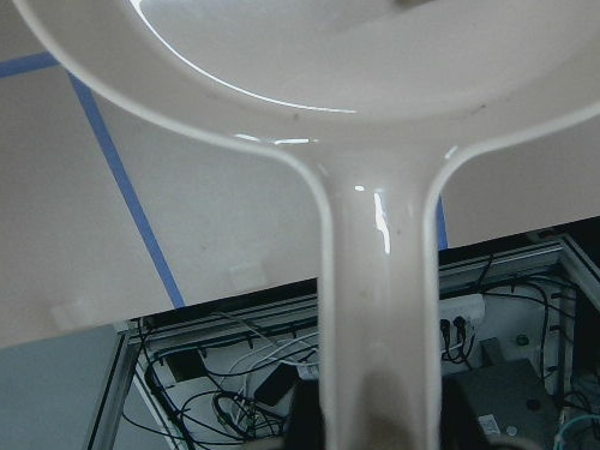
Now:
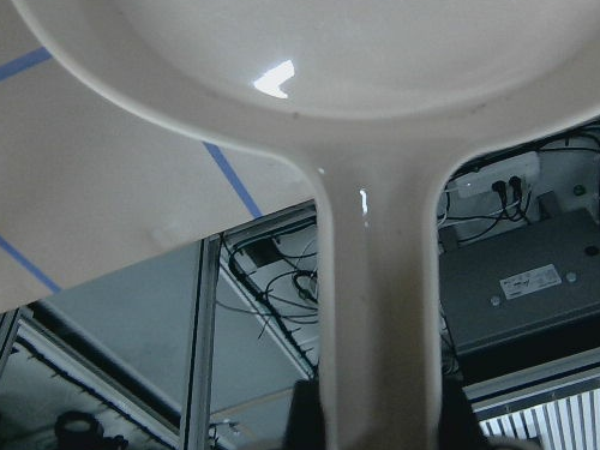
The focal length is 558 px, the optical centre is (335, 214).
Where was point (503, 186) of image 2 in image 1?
[447, 325]
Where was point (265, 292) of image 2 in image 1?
[181, 411]
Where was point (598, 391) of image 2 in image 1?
out of view
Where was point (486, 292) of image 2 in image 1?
hidden
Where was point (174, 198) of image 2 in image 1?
[85, 271]
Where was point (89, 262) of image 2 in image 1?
out of view
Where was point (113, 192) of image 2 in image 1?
[13, 253]
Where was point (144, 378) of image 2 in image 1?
out of view
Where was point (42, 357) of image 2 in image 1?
out of view
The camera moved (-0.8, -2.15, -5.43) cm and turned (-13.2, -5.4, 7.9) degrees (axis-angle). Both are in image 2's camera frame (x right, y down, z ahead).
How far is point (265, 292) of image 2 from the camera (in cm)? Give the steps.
In image 1: (181, 411)
Lens distortion: small
Corrected for the turn = (181, 411) rotated by (13.2, 5.4, -7.9) degrees = (261, 287)
Parallax in y = 287 - 292 = -5 px, too small to triangulate
Depth ≈ 169.3 cm
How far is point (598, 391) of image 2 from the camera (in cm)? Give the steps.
In image 1: out of view, so can't triangulate
Depth ≈ 92.6 cm
